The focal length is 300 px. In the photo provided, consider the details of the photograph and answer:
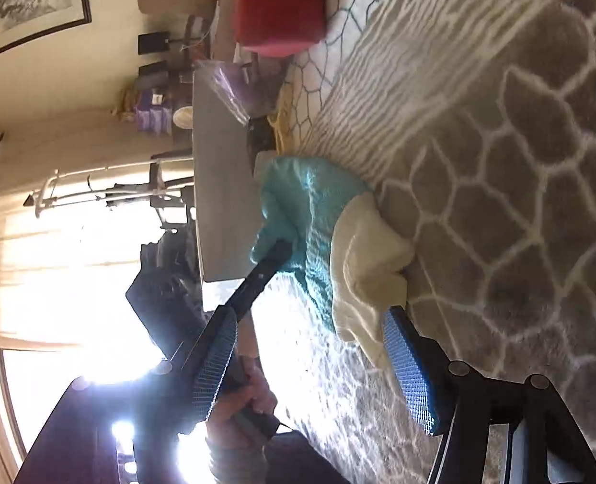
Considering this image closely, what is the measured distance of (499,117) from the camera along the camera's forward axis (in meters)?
0.078

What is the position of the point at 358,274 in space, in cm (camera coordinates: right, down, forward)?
(3.1, 1.7, 14.8)

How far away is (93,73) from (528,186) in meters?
2.523

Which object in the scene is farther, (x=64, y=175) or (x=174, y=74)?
(x=174, y=74)

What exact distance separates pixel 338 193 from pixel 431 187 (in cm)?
6.4

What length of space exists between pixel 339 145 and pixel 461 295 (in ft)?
0.426

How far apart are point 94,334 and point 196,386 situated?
6.852ft

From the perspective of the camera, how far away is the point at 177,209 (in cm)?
159.6

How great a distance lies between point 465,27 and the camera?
0.257 feet

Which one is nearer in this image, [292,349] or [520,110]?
[520,110]

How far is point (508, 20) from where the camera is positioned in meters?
0.060

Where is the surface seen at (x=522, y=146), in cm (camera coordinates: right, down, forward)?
(7.3, -3.1, 7.2)

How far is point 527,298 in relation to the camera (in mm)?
76

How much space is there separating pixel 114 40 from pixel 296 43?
2.126 m

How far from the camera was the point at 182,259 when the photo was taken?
1.348m

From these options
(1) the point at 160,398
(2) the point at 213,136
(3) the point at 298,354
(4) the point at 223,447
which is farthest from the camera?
(2) the point at 213,136

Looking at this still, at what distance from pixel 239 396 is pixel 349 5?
13.29 inches

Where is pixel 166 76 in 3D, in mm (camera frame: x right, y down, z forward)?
(-920, -1122, 1647)

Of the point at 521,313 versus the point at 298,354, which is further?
the point at 298,354

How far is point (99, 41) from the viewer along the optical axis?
132.4 centimetres

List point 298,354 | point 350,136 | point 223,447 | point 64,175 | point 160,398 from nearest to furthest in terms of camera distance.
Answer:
point 160,398 → point 350,136 → point 223,447 → point 298,354 → point 64,175

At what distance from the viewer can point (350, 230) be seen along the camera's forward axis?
0.158 meters

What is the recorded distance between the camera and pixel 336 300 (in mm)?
180
